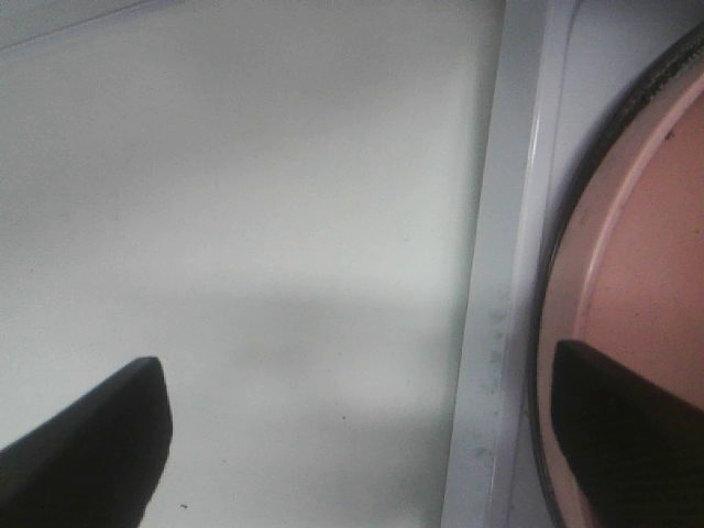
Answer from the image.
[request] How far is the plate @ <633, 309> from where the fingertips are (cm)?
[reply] ~9.6 cm
